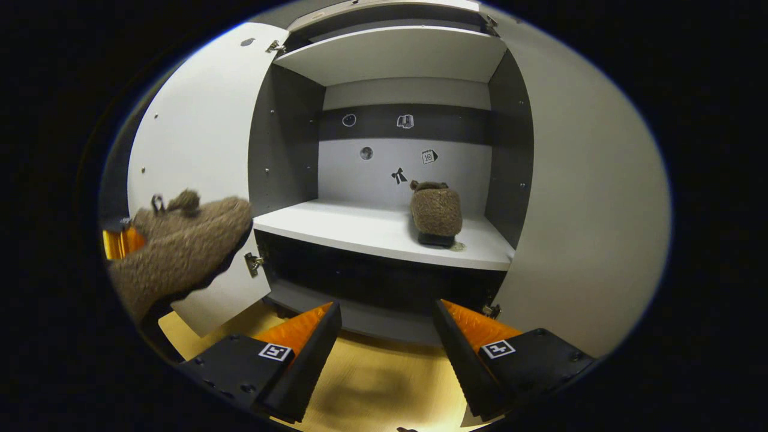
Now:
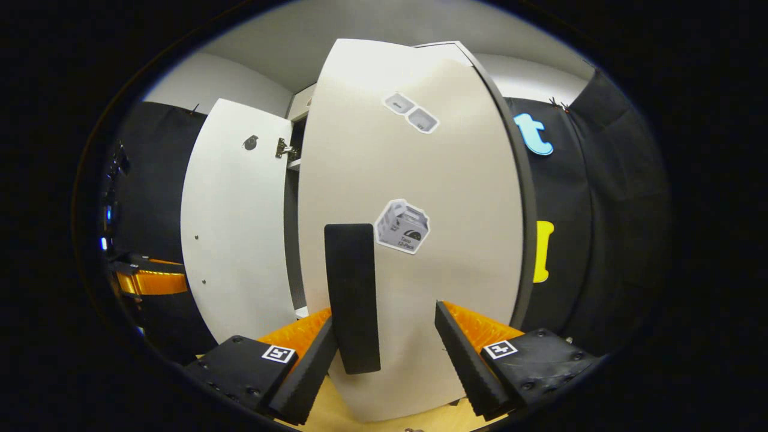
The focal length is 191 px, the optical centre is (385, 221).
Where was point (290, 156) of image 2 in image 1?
[279, 52]
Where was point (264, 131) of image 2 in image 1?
[263, 35]
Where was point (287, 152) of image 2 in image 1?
[277, 49]
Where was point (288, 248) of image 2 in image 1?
[256, 134]
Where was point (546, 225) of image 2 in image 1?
hidden
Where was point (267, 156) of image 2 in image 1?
[257, 51]
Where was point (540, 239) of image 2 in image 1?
hidden
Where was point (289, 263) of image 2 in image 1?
[255, 152]
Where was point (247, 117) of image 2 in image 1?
out of view
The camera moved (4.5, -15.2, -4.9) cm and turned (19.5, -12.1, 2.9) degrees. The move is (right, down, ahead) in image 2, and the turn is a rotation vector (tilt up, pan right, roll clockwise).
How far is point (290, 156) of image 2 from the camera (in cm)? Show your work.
In image 1: (279, 52)
Lens distortion: too large to triangulate
Depth by eye ~ 45.1 cm
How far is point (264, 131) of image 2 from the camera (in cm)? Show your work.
In image 1: (263, 35)
Lens distortion: too large to triangulate
Depth by eye ~ 36.6 cm
